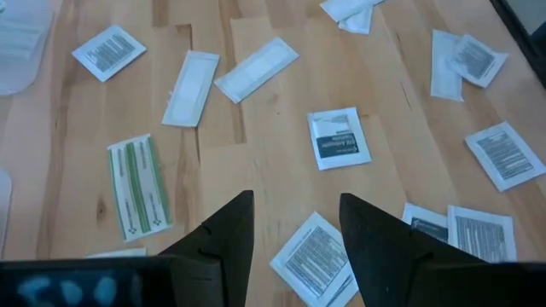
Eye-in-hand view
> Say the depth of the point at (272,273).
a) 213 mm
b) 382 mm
a
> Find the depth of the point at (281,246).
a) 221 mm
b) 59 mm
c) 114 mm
a
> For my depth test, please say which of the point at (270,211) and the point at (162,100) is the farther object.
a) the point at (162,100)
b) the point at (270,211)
a
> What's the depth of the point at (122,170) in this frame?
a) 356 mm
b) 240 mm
b
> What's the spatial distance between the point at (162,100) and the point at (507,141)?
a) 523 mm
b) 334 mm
b
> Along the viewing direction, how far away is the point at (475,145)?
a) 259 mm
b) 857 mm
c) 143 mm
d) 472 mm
a
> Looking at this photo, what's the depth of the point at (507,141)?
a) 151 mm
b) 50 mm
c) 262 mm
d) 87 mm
c
